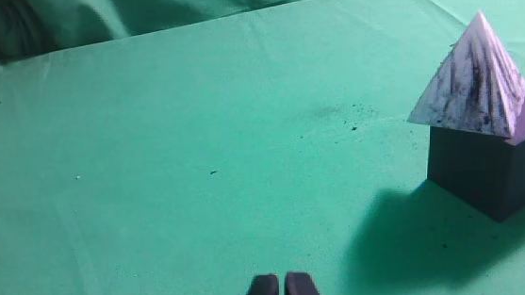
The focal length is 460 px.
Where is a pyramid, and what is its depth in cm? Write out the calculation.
Pixel: (472, 81)
Edges: (441, 64), (520, 114)
Size in pixels = √((520 − 441)² + (114 − 64)²) = 93 px
Actual size ≈ 5.6 cm
Distance from the camera = focal length × actual size / size in pixels = 460 × 5.6 / 93 = 27.7 cm
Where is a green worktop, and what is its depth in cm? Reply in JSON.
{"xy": [181, 185], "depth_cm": 39.3}
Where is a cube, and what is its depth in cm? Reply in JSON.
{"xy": [500, 160], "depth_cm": 27.6}
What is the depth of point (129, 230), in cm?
36.0
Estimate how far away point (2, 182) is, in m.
0.439
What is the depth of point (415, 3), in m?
0.598
